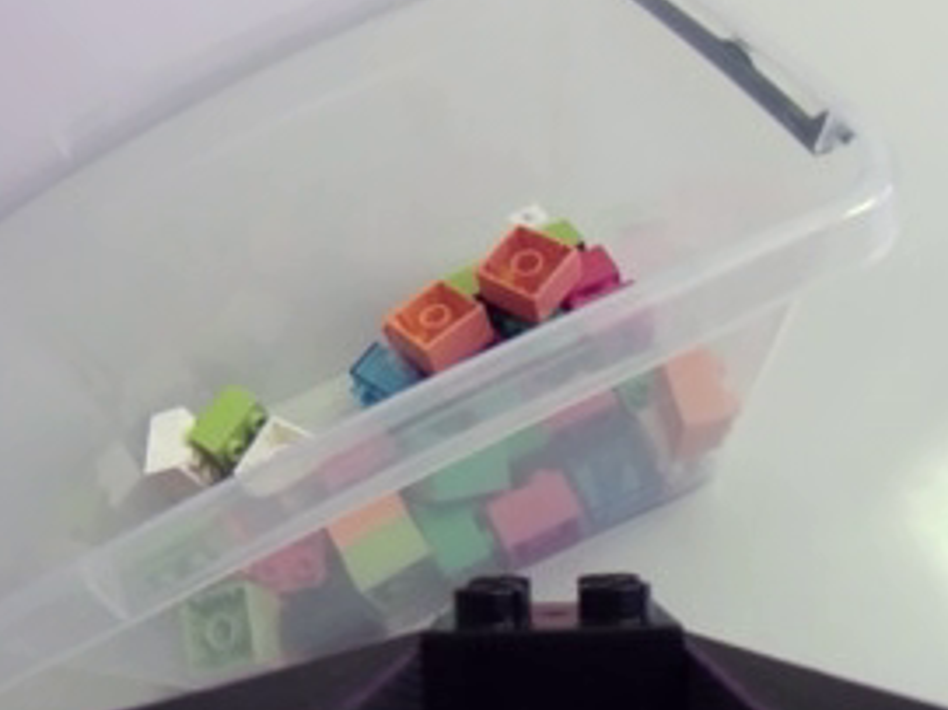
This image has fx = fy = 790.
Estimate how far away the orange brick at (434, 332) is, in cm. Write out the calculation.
Real size: about 3.9 cm
Opposite edges: (403, 355), (477, 302)
Size in the image = sqrt((477 - 403)^2 + (355 - 302)^2) = 91 px
Distance = focal length * real size / size in the image = 790 * 3.9 / 91 = 33.9 cm
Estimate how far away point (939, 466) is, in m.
0.32
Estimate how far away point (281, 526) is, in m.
0.16
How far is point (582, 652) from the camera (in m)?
0.09
